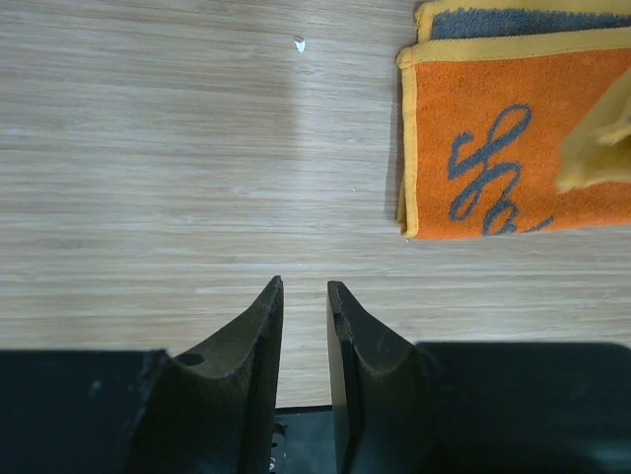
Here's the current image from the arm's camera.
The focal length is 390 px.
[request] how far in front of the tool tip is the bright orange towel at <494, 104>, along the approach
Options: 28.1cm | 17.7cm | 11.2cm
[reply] 11.2cm
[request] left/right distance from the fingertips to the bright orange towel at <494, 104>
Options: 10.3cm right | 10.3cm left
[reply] 10.3cm right
